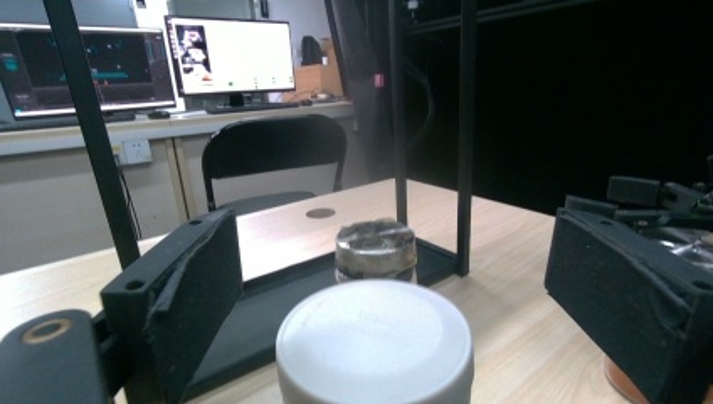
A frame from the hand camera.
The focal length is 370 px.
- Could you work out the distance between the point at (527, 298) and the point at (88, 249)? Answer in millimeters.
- 1560 millimeters
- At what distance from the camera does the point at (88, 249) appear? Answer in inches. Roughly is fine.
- 54 inches
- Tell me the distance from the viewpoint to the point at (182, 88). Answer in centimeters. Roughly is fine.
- 170 centimeters
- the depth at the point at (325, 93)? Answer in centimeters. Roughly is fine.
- 222 centimeters
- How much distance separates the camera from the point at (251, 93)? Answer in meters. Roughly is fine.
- 1.88 meters
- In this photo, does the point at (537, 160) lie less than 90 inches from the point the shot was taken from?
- Yes
